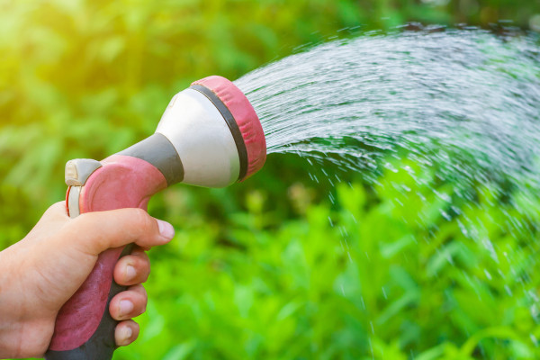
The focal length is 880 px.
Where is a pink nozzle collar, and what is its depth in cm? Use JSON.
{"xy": [241, 120], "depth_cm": 51.7}
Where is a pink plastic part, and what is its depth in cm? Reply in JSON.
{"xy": [98, 198], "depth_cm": 50.6}
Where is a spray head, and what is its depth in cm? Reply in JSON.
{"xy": [206, 137], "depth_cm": 51.3}
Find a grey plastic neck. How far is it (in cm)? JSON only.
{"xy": [158, 157], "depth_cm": 51.7}
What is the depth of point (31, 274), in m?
0.517
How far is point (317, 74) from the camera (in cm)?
62.6
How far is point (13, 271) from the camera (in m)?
0.528
